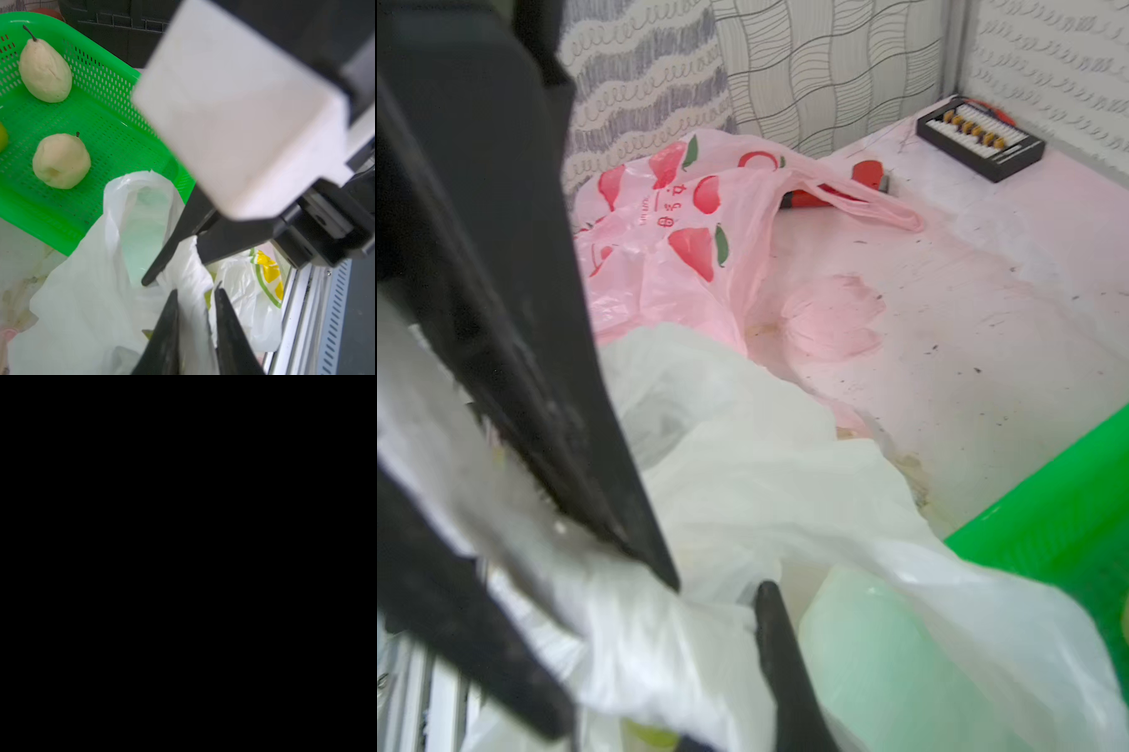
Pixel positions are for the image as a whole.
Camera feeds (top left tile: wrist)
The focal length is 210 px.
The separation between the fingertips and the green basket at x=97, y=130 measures 14.7 in.
